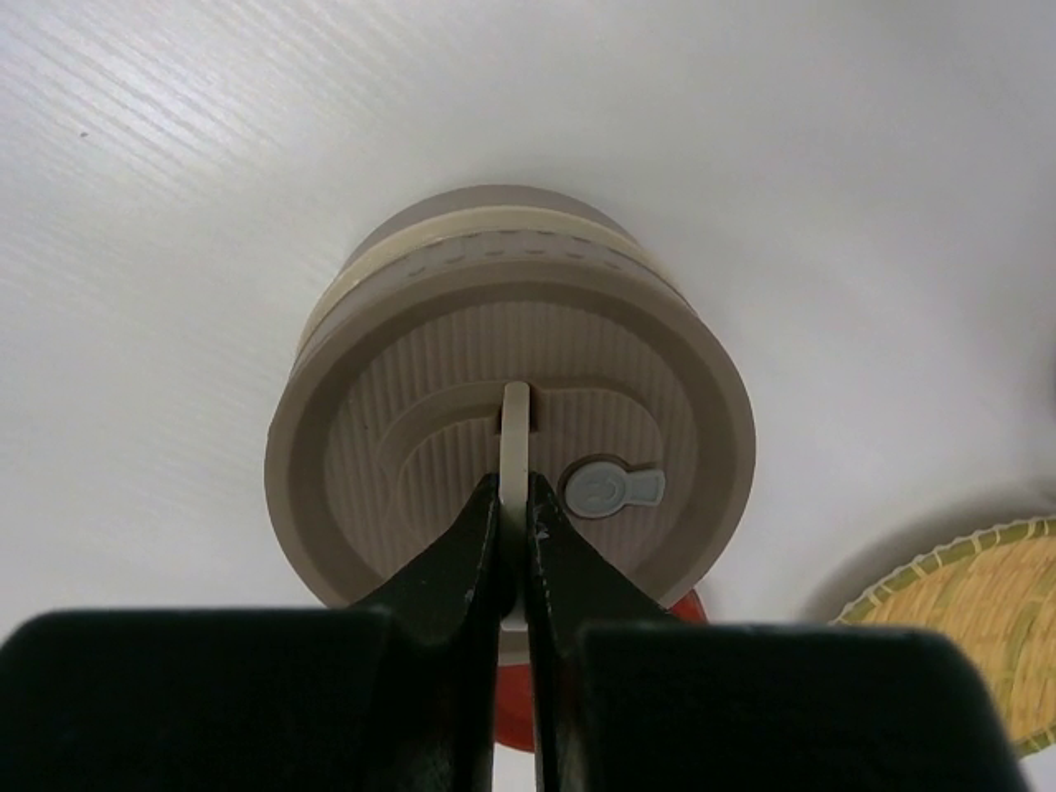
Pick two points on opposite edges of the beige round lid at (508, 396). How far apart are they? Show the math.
True size ≈ 10.0 cm
Edge pixels: (282, 396), (746, 396)
Size in the image = 746 - 282 = 464 px
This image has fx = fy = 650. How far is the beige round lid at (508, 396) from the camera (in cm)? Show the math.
Distance from the camera = focal length * true size / size in the image = 650 * 10.0 / 464 = 14.0 cm
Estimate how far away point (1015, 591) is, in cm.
28.6
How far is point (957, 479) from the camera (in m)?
0.262
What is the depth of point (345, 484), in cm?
15.0
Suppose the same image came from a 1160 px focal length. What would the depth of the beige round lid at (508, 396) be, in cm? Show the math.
Distance from the camera = focal length * true size / size in the image = 1160 * 10.0 / 464 = 25.0 cm
